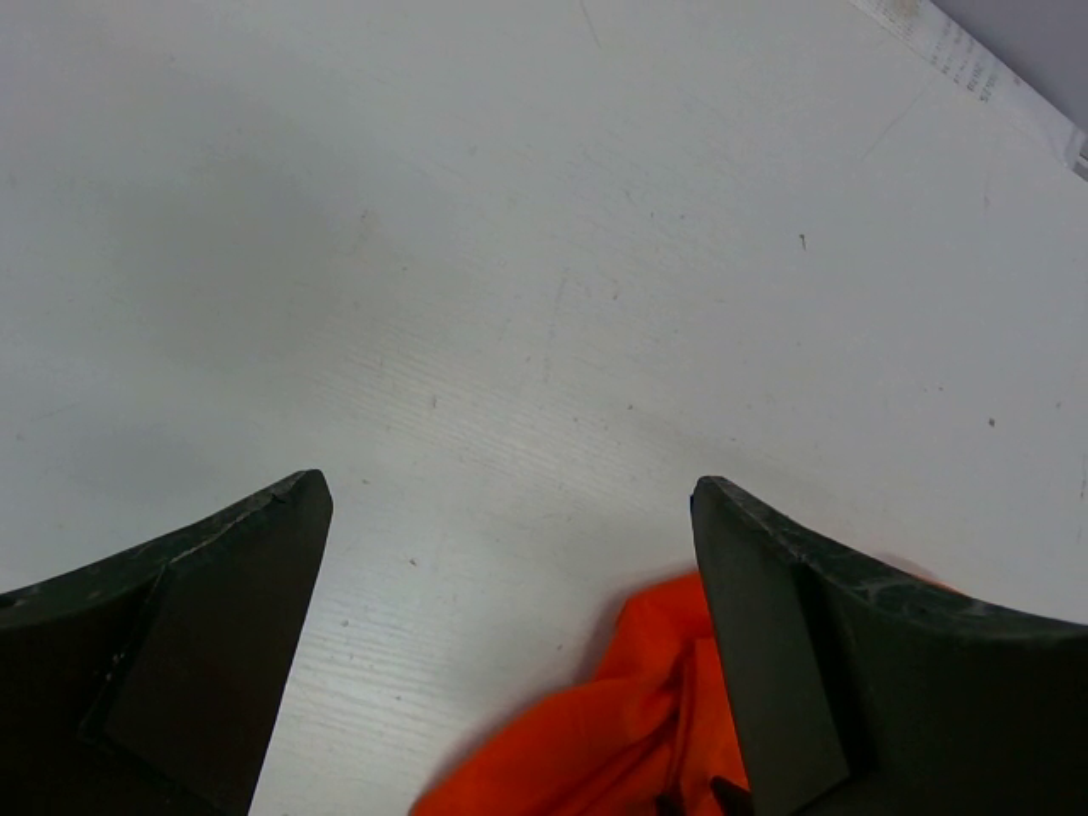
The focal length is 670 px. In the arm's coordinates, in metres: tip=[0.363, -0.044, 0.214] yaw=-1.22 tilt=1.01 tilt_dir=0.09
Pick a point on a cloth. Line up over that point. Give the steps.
Cloth: at (636, 735)
Spot straight below the gripper: (373, 476)
Offset right in the image: about 0.130 m
Offset up in the image: about -0.134 m
Image right, in the arm's axes = (cos(yaw), sin(yaw)) = (cos(-1.22), sin(-1.22)) = (0.344, -0.939)
Image up, in the arm's axes = (-sin(yaw), cos(yaw)) = (0.939, 0.344)
Move = offset right * image right + offset up * image up = 0.130 * (0.344, -0.939) + (-0.134) * (0.939, 0.344) = (-0.081, -0.168) m
Goal = tip + move = (0.363, -0.044) + (-0.081, -0.168) = (0.282, -0.212) m
Distance to move = sqrt((-0.081)^2 + (-0.168)^2) = 0.187 m
Lined up before moving (within 0.02 m)? 0.187 >= 0.02, so no
